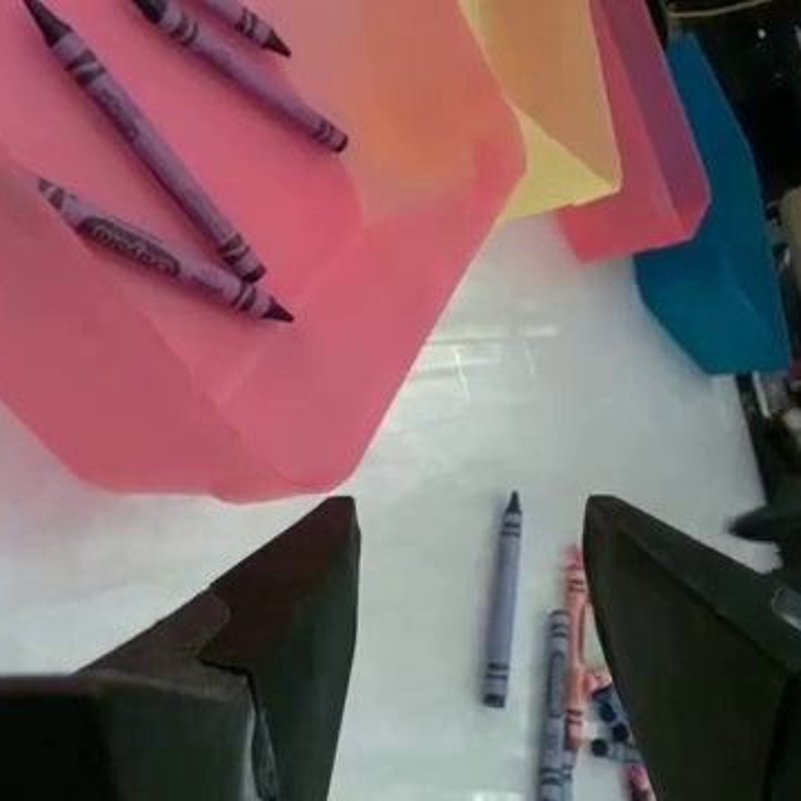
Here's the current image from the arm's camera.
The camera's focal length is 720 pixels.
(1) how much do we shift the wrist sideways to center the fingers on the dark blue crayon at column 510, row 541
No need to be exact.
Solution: Right by 4 cm
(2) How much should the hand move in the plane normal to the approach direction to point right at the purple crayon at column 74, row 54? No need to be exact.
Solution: Left by 10 cm / up by 8 cm
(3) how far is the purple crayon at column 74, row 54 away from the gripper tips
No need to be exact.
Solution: 16 cm
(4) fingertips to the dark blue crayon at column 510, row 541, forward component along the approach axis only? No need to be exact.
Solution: 18 cm
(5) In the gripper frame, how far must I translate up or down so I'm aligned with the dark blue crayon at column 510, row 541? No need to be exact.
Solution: Down by 11 cm
